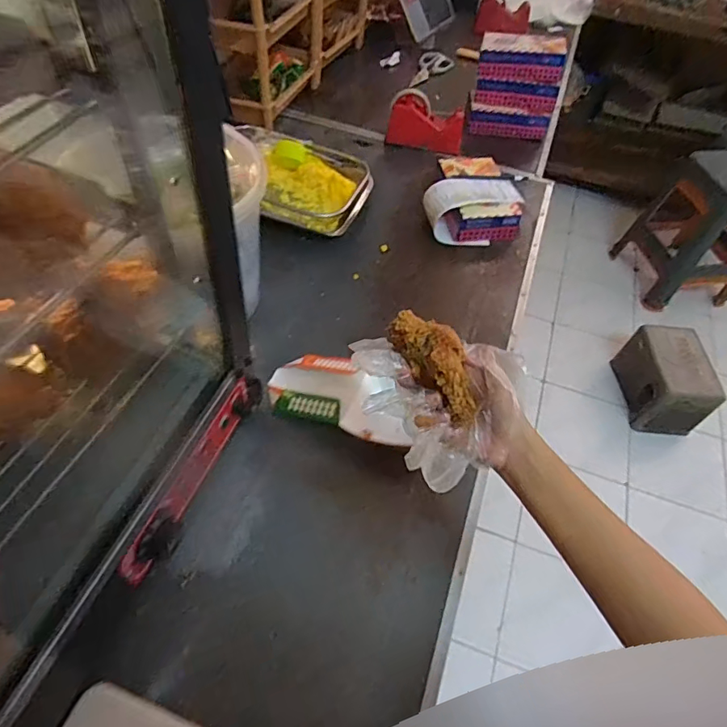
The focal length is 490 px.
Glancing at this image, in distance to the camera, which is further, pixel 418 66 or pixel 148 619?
pixel 418 66

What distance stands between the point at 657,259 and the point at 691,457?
0.849 metres

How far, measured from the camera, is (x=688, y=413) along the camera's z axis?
59.86 inches

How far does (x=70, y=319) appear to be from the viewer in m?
0.463

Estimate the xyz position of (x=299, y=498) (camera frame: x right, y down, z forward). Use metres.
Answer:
(-0.078, 0.163, 0.596)

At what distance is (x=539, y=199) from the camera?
3.181 ft

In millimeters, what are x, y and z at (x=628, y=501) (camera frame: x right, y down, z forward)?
(791, 412, 1475)

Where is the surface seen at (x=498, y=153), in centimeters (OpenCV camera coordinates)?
(32.8, -50.8, 119.5)

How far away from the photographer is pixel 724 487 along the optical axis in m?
1.513

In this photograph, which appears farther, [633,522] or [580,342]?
[580,342]

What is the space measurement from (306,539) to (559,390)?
128.5cm

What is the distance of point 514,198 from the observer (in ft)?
2.983

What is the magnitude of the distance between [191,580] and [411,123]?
3.131 feet

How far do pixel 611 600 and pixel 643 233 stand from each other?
2019 mm

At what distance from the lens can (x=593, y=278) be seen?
191.7cm

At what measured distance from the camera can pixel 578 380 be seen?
5.396 ft

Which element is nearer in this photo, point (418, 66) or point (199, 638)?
point (199, 638)

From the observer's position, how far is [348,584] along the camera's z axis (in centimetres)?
55.9

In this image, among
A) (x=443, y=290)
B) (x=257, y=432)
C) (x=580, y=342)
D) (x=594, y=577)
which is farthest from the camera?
(x=580, y=342)

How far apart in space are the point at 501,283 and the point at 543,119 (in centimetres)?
51.7

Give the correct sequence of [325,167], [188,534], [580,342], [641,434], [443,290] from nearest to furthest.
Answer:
[188,534]
[443,290]
[325,167]
[641,434]
[580,342]

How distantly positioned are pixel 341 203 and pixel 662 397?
46.23 inches

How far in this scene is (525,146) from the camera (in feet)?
3.793
